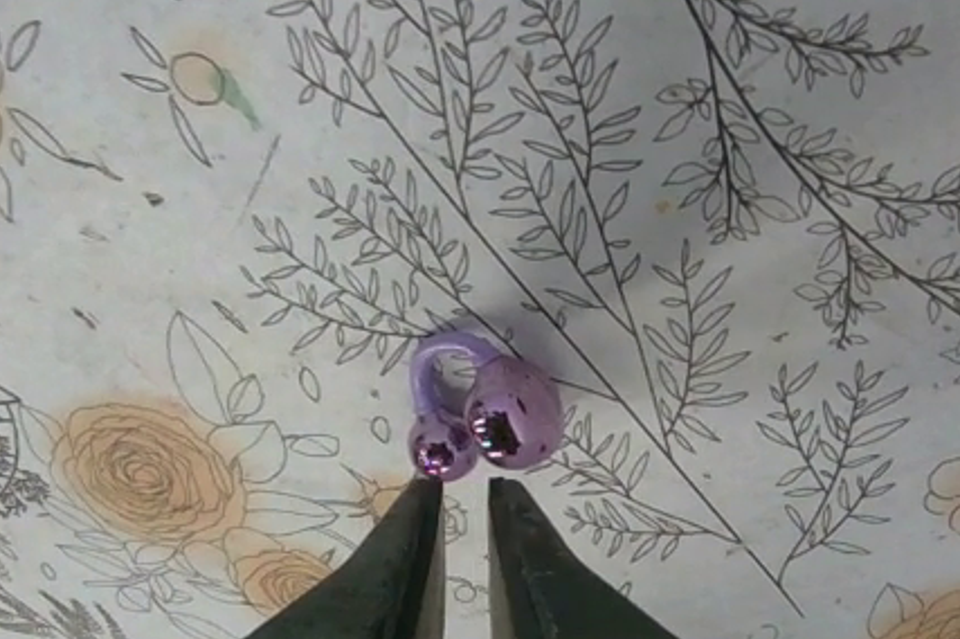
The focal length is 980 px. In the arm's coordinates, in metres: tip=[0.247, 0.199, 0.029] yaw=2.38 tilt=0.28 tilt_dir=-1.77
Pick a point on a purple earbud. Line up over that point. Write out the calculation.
Purple earbud: pixel (511, 424)
Where the gripper would land: (478, 441)
Error right in the image ≈ 0.006 m
Error up in the image ≈ 0.003 m
Image right, in the arm's axes = (cos(yaw), sin(yaw)) = (cos(2.38), sin(2.38)) = (-0.724, 0.690)
Image up, in the arm's axes = (-sin(yaw), cos(yaw)) = (-0.690, -0.724)
Move = error right × image right + error up × image up = 0.006 × (-0.724, 0.690) + 0.003 × (-0.690, -0.724) = (-0.006, 0.002) m
Target = tip + move = (0.247, 0.199) + (-0.006, 0.002) = (0.241, 0.201) m
Distance to move = √((-0.006)² + 0.002²) = 0.006 m
Already lined up (within 0.02 m)? 0.006 < 0.02, so yes
